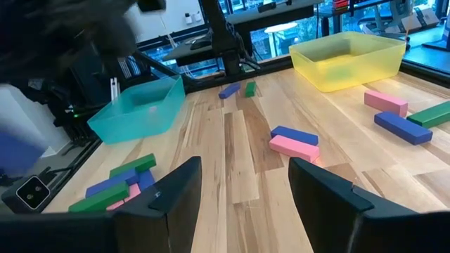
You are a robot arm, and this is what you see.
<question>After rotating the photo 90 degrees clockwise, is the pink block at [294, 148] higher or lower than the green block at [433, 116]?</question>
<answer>Higher.</answer>
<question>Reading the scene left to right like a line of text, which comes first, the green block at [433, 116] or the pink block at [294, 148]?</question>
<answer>The pink block.</answer>
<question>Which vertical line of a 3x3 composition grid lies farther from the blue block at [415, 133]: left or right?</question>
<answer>Left.</answer>
